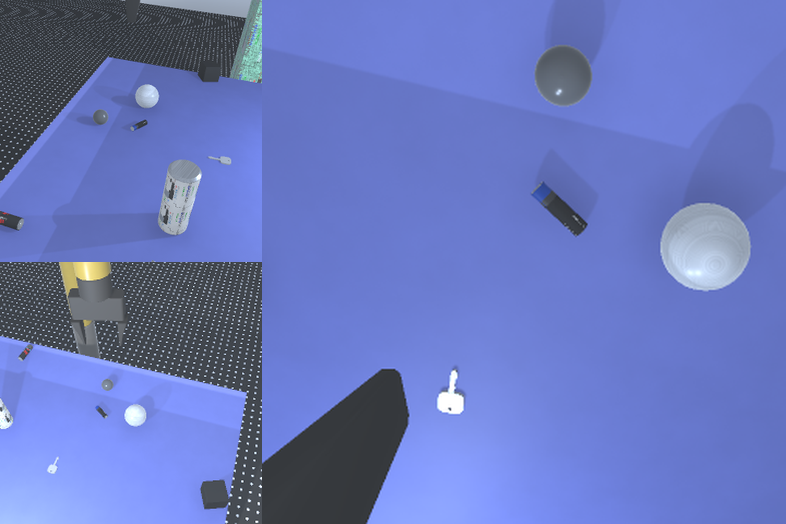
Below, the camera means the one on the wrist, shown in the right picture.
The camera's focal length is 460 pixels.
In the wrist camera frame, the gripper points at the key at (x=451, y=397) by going down.
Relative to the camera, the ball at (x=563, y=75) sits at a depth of 29.7 centimeters.
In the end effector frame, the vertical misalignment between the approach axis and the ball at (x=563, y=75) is 6.6 centimeters up.
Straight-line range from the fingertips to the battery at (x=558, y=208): 26.2 centimeters.
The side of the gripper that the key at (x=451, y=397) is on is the left.
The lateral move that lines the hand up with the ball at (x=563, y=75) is 2.0 centimeters left.
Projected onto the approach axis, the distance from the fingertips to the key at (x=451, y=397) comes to 27.5 centimeters.
